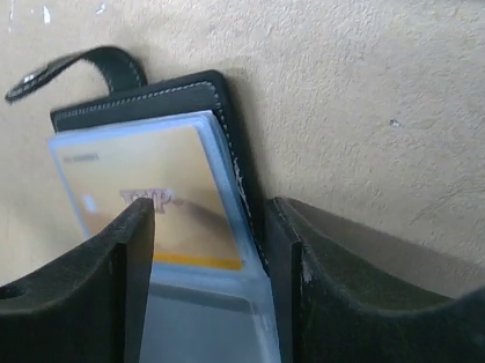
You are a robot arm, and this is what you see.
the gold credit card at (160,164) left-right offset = Left 0.017 m.
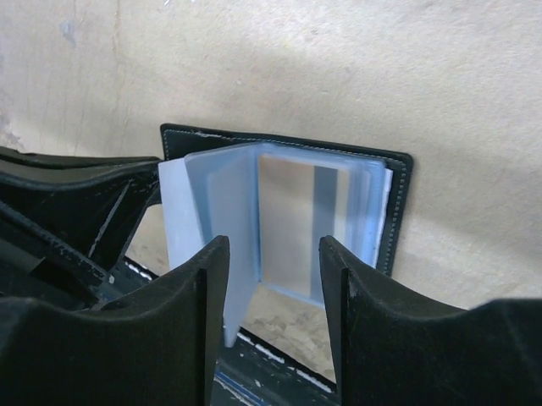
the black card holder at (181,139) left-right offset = Left 0.062 m.
